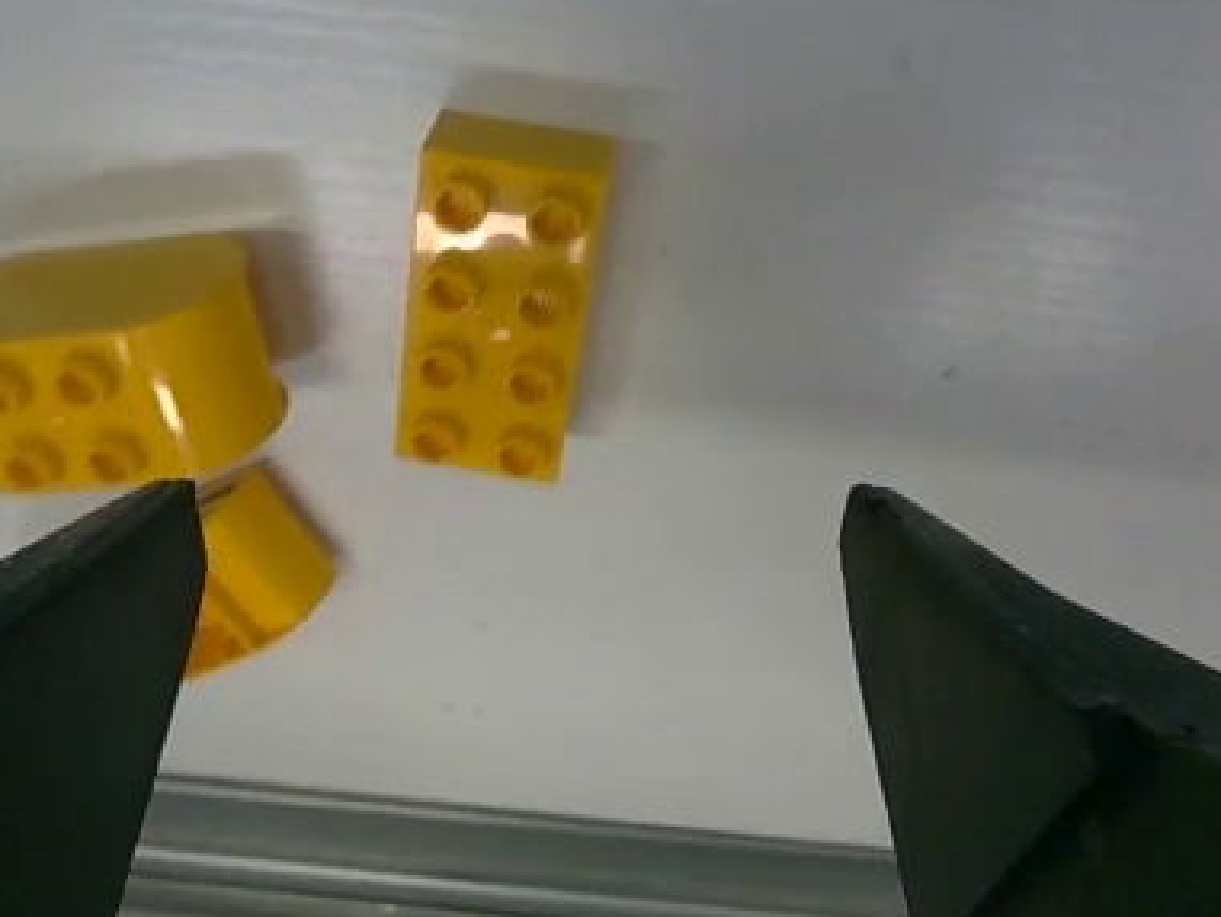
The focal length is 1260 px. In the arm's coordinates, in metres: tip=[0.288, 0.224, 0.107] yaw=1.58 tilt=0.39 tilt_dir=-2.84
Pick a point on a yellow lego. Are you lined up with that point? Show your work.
Yellow lego: pixel (514, 190)
Going straight down, the gripper lands at: (587, 259)
Offset right in the picture ≈ -0.012 m
Offset up in the picture ≈ 0.012 m
Picture right, in the arm's axes = (cos(yaw), sin(yaw)) = (cos(1.58), sin(1.58)) = (-0.009, 1.000)
Picture up, in the arm's axes = (-sin(yaw), cos(yaw)) = (-1.000, -0.009)
Move = offset right × picture right + offset up × picture up = -0.012 × (-0.009, 1.000) + 0.012 × (-1.000, -0.009) = (-0.012, -0.012) m
Goal = tip + move = (0.288, 0.224) + (-0.012, -0.012) = (0.276, 0.212) m
Length of the move = √((-0.012)² + (-0.012)²) = 0.017 m
Lined up (within 0.02 m)? 0.017 < 0.02, so yes
